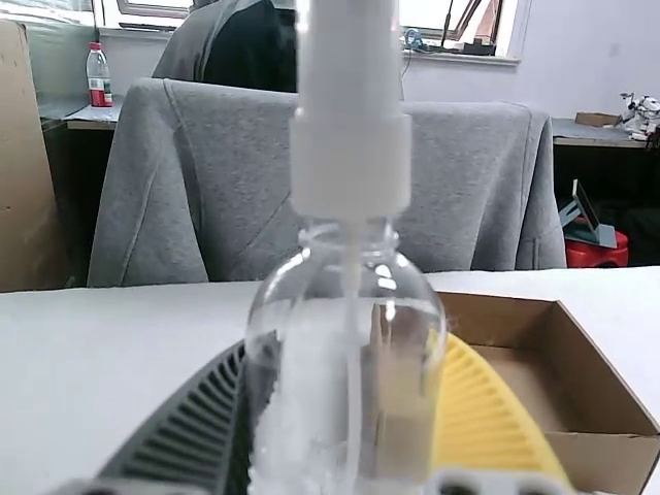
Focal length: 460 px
camera to the spray-topped bottle at [340, 308] distance pls
Answer in a sentence. Answer: The distance from the camera to the spray-topped bottle at [340, 308] comes out to 8.9 cm.
Where along the depth axis is pixel [268, 393], counting from the camera? Answer in a sentence. Answer: Seen from the camera, pixel [268, 393] lies at a depth of 9.6 cm.
Estimate the distance between the camera and pixel [463, 264]. Answer in a sentence. Answer: In this image, the depth of pixel [463, 264] is roughly 52.7 cm.
Pixel [631, 404] is how far from the spray-topped bottle at [340, 308]? Answer in a sentence. Answer: The direct distance between the spray-topped bottle at [340, 308] and pixel [631, 404] works out to 27.5 cm.
I'm trying to tell which is farther from the camera, pixel [631, 404] or pixel [540, 268]. Answer in a sentence. Answer: Of pixel [631, 404] and pixel [540, 268], the more remote from the camera is pixel [540, 268].
So how far is pixel [104, 378] from pixel [463, 264]? Tell me briefly. Answer: The straight-line distance between pixel [104, 378] and pixel [463, 264] is 37.3 cm.
